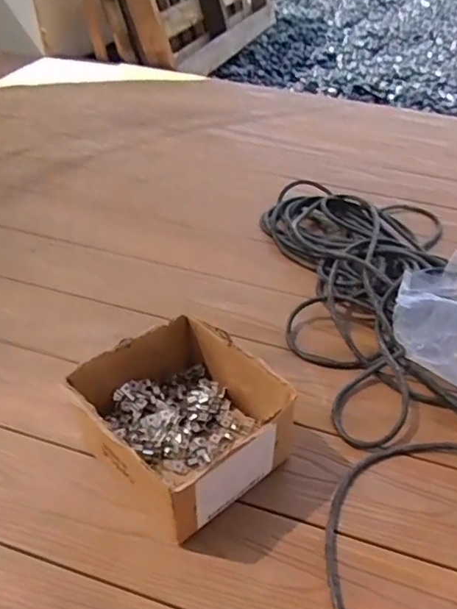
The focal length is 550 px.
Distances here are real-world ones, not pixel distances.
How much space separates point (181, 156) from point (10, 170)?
1.264ft

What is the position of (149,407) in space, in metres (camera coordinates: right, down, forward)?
(-0.102, 0.135, 0.708)

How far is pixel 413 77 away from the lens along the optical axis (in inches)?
80.79

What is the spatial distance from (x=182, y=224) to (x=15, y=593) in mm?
747

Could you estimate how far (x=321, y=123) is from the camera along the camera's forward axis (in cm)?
151.8

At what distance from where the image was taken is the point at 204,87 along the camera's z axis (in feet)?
5.663

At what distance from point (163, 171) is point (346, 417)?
2.586 feet

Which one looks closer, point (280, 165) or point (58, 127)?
point (280, 165)

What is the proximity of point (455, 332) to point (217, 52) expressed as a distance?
1.644 meters

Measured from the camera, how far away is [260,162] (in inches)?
53.46

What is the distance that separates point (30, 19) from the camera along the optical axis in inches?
71.78

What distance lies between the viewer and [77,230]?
1115 mm

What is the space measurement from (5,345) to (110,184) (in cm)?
49.0

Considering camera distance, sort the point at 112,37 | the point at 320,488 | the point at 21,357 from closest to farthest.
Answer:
1. the point at 320,488
2. the point at 21,357
3. the point at 112,37

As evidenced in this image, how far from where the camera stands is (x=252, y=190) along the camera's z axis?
1268 mm

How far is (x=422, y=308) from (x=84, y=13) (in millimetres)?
1552

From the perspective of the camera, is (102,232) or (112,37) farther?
(112,37)

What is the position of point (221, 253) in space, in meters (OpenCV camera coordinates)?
(-0.012, -0.094, 1.069)

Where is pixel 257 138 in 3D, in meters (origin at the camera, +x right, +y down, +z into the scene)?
(0.079, -0.416, 1.457)

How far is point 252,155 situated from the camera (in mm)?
1381

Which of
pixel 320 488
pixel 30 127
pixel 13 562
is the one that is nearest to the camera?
pixel 13 562

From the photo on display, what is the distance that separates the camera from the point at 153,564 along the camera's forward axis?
58.6cm

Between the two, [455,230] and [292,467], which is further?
[455,230]
